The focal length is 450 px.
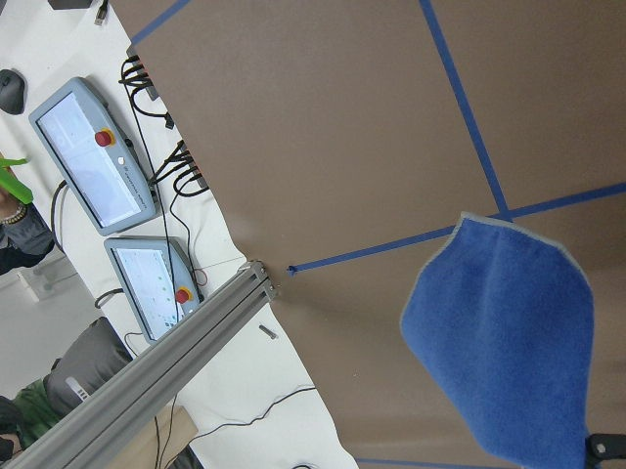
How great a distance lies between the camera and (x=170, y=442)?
3.994 feet

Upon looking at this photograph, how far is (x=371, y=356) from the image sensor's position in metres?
0.707

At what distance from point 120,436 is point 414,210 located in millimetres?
424

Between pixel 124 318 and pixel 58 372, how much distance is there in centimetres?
38.0

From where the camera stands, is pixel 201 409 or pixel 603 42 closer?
pixel 603 42

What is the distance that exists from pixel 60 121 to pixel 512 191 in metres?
0.864

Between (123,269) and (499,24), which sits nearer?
(499,24)

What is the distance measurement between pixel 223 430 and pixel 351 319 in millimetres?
728

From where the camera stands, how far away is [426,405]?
0.699 m

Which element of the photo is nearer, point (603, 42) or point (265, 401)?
point (603, 42)

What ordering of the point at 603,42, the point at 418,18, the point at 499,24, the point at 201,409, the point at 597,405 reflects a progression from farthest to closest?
the point at 201,409, the point at 597,405, the point at 418,18, the point at 499,24, the point at 603,42

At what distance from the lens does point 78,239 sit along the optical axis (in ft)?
3.719

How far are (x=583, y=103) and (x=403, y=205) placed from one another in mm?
219

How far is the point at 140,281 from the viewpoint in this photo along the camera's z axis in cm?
103.7

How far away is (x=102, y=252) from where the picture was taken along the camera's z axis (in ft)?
3.630

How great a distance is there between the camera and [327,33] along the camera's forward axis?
51.9 centimetres

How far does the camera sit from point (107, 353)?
1.287 m

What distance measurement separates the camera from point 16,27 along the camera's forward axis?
896 mm

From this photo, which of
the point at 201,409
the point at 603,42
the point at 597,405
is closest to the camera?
the point at 603,42

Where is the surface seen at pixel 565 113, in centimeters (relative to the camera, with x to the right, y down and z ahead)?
(24.8, -11.8, 44.5)

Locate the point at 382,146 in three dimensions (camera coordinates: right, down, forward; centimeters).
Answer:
(8.3, -10.5, 54.7)

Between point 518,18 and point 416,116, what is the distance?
0.137m

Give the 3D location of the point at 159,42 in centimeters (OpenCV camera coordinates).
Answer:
(-21.5, -26.6, 63.1)
